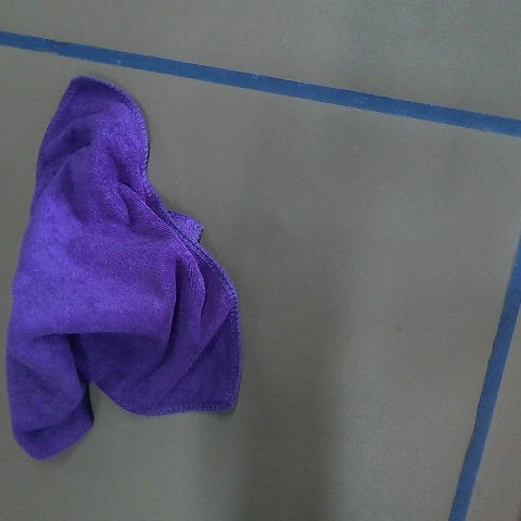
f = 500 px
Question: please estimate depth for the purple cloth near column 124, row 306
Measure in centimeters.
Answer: 29.0 centimeters

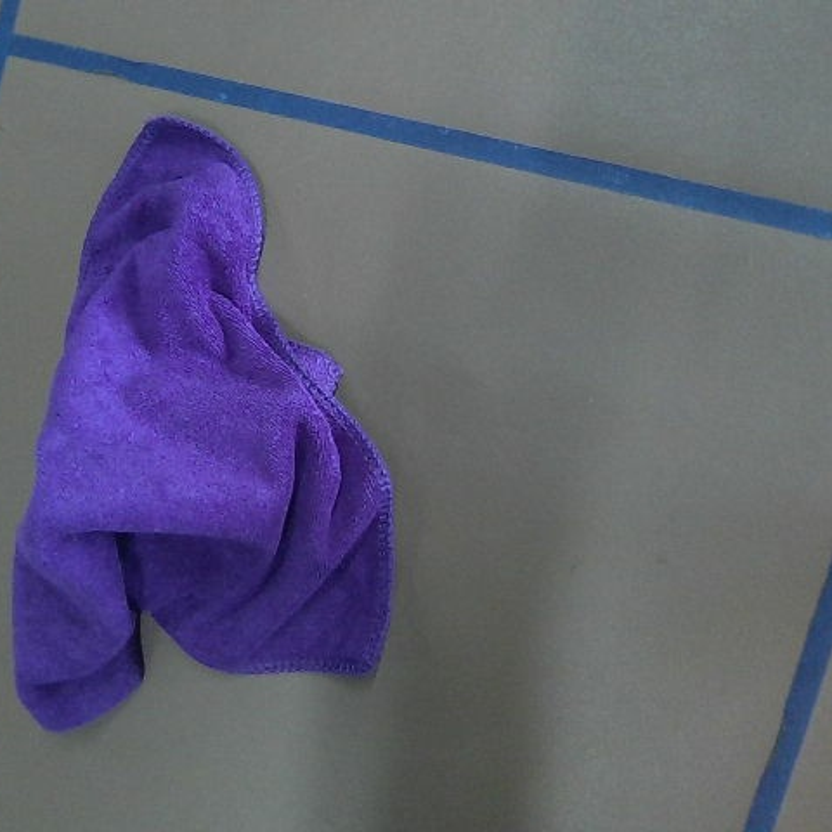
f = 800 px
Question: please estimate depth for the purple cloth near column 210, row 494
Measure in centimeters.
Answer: 28.1 centimeters

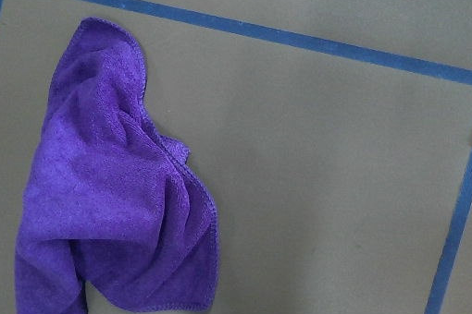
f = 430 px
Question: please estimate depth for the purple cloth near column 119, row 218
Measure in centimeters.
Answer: 28.3 centimeters

